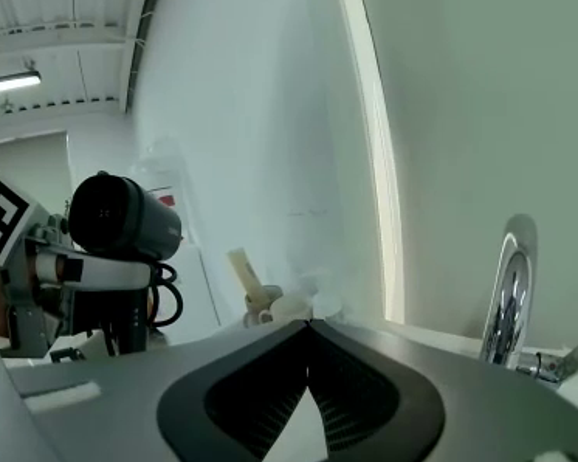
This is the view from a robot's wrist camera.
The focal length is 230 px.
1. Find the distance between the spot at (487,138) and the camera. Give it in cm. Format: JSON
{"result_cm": 30.0}
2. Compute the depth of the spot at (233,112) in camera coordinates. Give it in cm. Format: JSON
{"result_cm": 63.8}
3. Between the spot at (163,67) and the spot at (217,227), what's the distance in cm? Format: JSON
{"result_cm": 122.9}
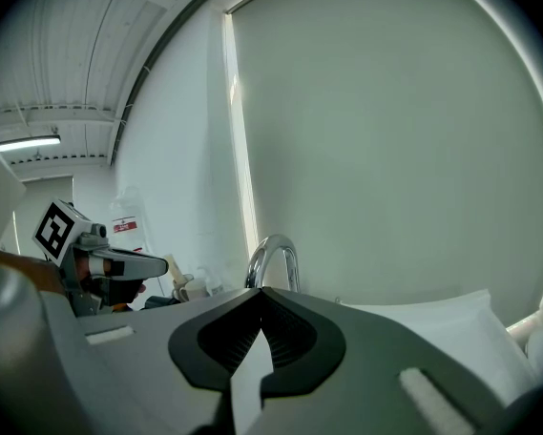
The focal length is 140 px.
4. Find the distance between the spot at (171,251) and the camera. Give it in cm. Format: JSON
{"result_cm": 70.9}
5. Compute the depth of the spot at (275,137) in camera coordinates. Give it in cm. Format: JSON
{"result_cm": 48.9}
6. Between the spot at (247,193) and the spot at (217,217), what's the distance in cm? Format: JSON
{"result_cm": 17.2}
